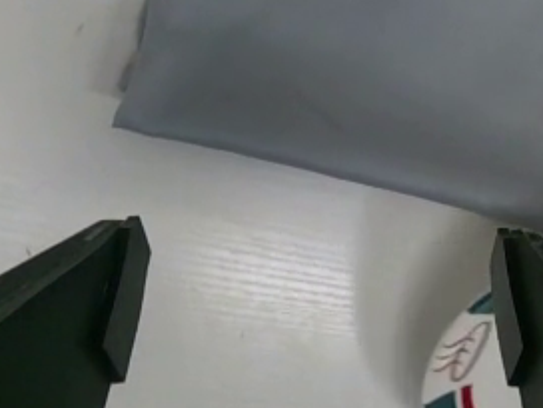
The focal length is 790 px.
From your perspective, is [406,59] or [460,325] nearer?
[406,59]

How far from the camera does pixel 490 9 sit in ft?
1.175

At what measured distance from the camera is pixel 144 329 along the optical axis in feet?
1.235

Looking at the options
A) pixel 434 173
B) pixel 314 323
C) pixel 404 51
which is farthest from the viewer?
pixel 314 323

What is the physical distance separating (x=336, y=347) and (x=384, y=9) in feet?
0.582

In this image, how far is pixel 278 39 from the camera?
331 mm

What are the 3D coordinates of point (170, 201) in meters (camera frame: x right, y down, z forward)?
(-0.044, -0.002, 0.355)

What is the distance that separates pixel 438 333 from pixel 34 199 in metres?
0.225

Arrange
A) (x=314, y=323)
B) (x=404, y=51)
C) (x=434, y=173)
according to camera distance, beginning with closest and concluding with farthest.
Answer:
(x=404, y=51) → (x=434, y=173) → (x=314, y=323)

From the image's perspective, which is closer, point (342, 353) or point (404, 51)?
point (404, 51)

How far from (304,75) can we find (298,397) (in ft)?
0.577

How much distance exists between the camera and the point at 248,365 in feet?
1.319

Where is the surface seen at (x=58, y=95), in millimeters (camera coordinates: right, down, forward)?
(-85, -44, 323)

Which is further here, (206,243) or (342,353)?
(342,353)

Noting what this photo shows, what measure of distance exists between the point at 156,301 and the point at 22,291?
264 millimetres

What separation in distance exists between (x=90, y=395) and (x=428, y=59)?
0.868 ft

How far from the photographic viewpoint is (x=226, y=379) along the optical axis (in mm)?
402

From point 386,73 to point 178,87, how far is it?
0.096m

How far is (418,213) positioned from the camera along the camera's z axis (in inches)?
15.67

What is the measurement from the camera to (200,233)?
0.366m

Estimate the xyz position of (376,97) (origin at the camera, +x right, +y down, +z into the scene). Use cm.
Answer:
(4.8, -4.9, 35.5)

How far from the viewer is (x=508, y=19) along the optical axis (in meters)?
0.363

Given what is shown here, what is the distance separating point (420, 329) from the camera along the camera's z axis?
428 mm
